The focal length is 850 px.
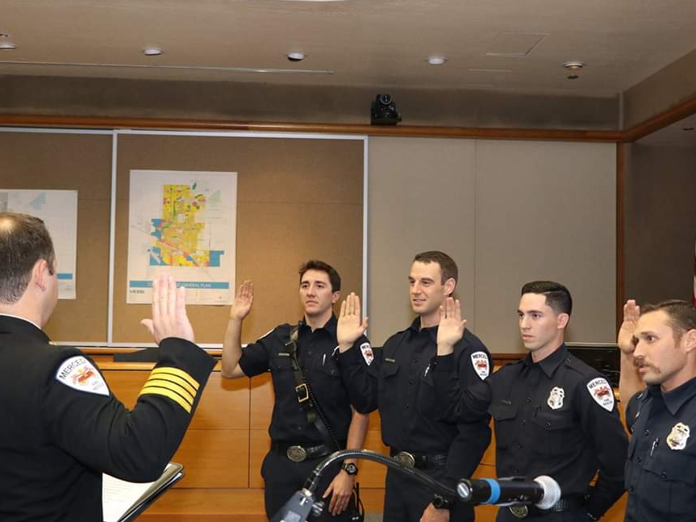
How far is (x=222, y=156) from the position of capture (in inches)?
277

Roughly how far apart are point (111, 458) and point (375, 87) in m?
6.00

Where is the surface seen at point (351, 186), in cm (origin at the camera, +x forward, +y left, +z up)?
(709, -3, 62)

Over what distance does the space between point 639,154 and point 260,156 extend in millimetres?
3289

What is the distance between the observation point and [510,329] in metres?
7.16

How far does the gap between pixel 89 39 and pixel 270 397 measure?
9.49ft

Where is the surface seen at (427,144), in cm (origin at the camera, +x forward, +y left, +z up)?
(719, -68, 99)

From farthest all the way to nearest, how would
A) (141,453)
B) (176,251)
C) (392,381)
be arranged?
1. (176,251)
2. (392,381)
3. (141,453)

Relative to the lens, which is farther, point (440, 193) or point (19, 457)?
point (440, 193)

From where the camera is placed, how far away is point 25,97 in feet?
22.8

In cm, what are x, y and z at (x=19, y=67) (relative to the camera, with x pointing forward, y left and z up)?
(673, 260, 154)

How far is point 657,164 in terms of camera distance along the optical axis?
24.4ft

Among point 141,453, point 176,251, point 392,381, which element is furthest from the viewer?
point 176,251

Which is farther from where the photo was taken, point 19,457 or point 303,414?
point 303,414

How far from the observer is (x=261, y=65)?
6635 millimetres

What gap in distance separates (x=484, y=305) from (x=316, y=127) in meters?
2.04

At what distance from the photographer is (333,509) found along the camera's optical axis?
12.4 ft

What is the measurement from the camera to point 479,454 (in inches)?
136

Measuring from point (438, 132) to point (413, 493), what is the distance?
4197 millimetres

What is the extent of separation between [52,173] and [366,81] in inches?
105

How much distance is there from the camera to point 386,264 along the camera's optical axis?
7.08m

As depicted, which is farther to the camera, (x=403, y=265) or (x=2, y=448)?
(x=403, y=265)

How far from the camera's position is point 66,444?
5.30ft
